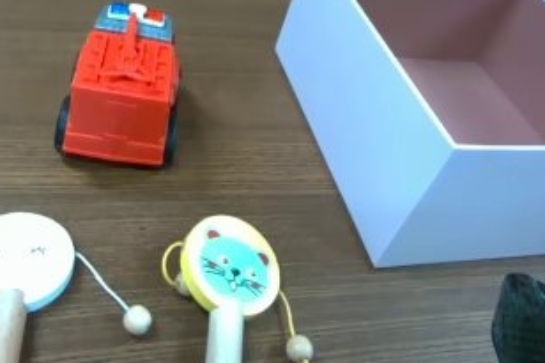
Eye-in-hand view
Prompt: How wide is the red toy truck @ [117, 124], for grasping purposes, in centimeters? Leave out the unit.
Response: 4.9

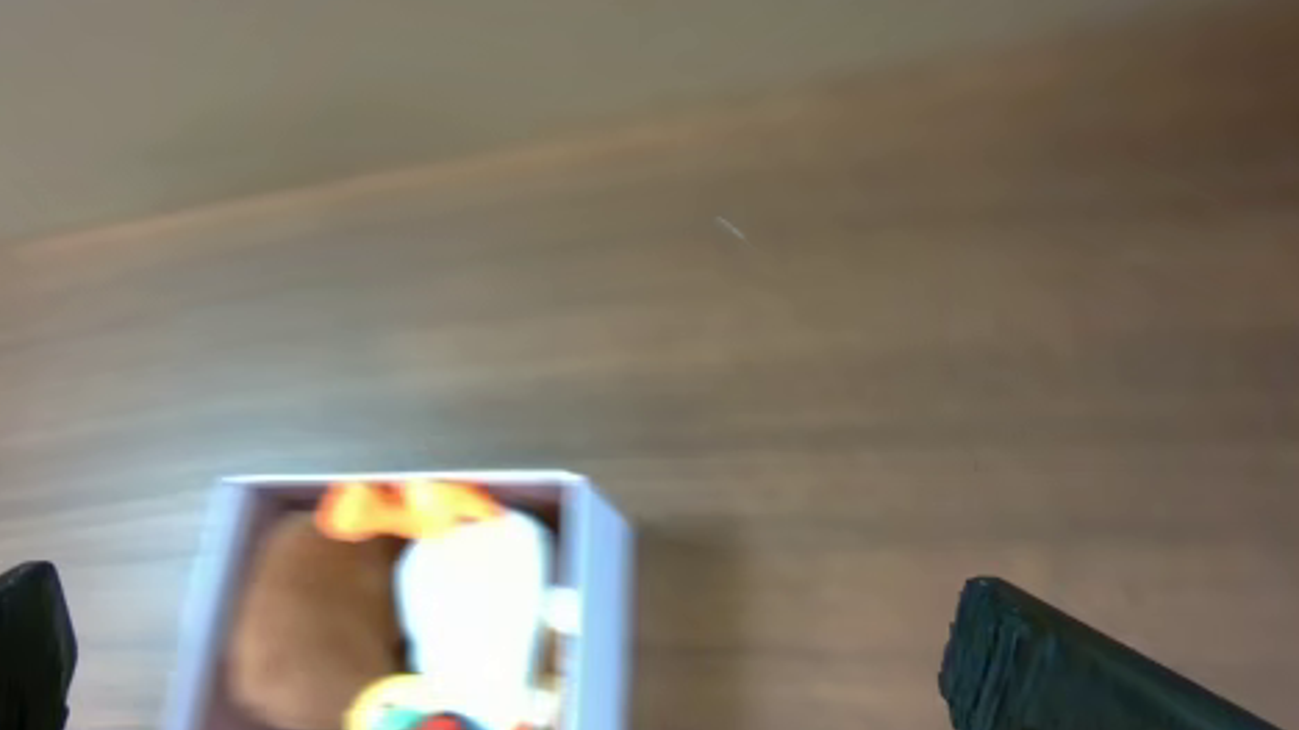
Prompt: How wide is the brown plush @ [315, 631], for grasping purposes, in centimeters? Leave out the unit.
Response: 8.0

